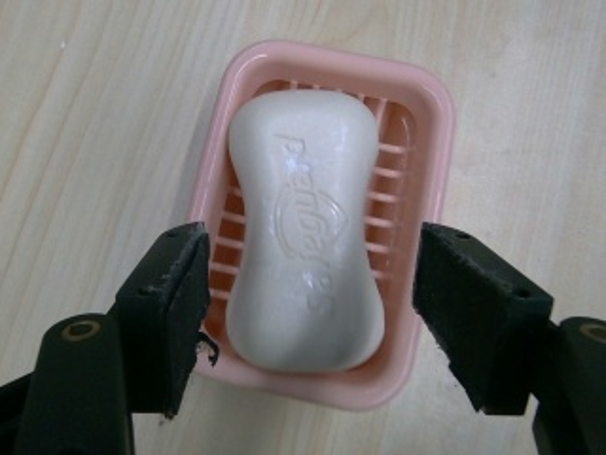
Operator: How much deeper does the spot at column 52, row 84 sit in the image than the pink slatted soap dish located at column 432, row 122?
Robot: About 26 mm further away.
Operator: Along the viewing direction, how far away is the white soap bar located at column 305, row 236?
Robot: The depth is 125 mm.
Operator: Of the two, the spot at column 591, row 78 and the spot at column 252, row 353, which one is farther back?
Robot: My answer is the spot at column 591, row 78.
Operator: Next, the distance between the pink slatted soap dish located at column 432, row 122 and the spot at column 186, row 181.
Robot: It's about 101 mm.
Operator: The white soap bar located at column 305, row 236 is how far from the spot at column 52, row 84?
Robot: ~141 mm
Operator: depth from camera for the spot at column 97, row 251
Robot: 168 mm from the camera.
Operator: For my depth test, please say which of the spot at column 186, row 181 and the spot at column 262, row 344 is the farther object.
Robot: The spot at column 186, row 181 is deeper.
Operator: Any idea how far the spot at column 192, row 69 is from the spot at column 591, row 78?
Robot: The distance is about 176 mm.
